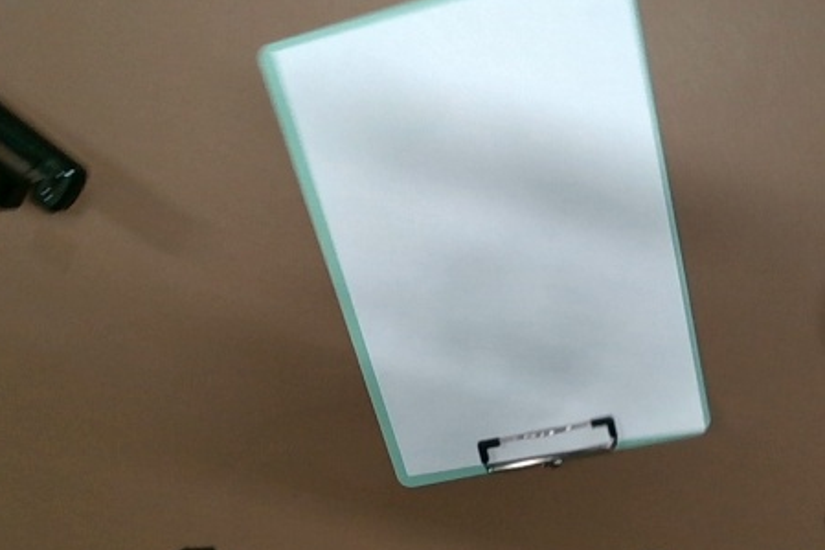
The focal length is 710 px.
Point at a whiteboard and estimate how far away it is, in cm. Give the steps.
Location: (469, 126)
Edges: (334, 282), (667, 184)
Size in pixels = √((667 - 334)² + (282 - 184)²) = 347 px
Physical size ≈ 22.1 cm
Distance from the camera = focal length × physical size / size in pixels = 710 × 22.1 / 347 = 45.2 cm
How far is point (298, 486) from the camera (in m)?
0.525
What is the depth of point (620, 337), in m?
0.465
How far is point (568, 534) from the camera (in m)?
0.518
